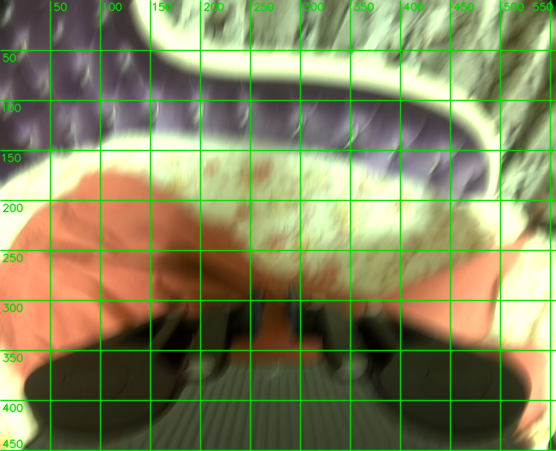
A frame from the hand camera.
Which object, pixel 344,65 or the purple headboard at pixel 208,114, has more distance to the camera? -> The purple headboard at pixel 208,114.
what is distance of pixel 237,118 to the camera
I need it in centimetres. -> Approximately 45.0cm.
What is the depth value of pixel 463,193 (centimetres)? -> Approximately 46.3cm.
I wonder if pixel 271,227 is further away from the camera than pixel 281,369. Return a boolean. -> True
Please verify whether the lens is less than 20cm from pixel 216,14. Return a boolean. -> False
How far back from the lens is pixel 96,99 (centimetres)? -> Approximately 38.2cm.
